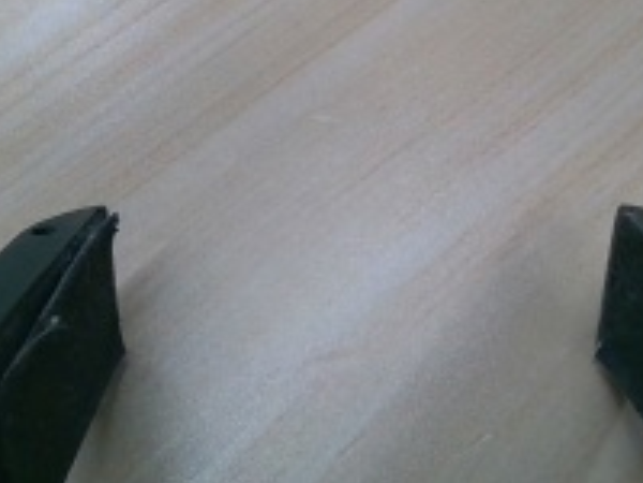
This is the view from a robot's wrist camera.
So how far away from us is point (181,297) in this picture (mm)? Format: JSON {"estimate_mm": 110}
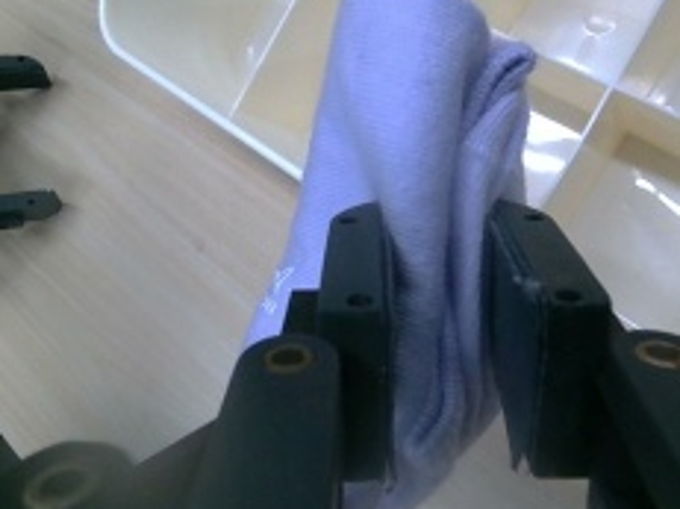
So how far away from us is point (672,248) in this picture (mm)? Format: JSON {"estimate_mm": 202}
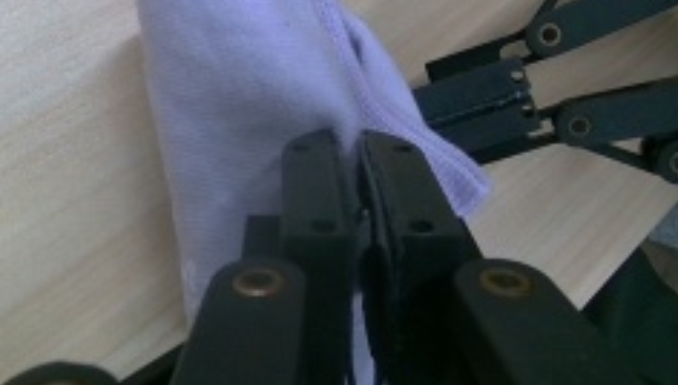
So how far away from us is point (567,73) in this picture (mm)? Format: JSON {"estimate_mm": 211}
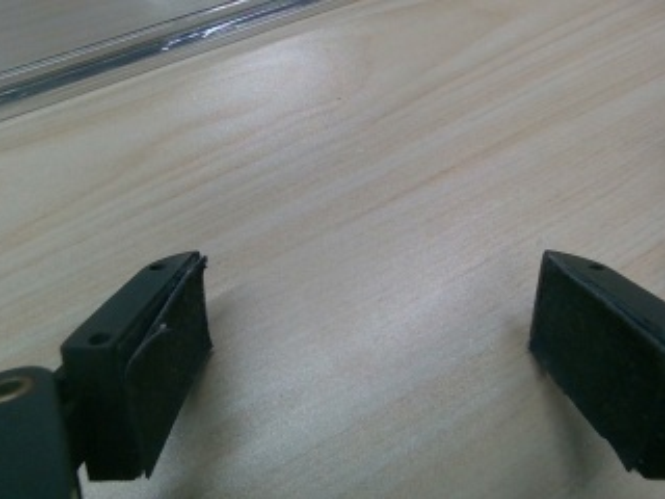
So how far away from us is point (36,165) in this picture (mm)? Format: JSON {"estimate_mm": 129}
